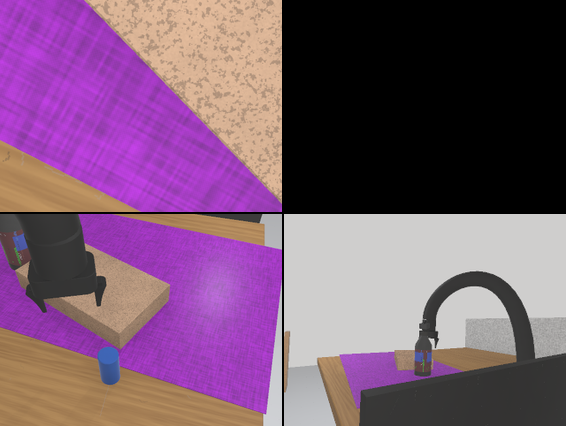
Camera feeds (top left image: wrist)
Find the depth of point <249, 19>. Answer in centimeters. 11.1 cm
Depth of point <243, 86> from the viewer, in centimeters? 11.5 cm
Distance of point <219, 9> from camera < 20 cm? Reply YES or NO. YES
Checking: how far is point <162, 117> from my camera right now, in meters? 0.162 m
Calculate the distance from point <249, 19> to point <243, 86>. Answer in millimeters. 20 mm
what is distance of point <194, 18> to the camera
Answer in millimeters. 112 mm
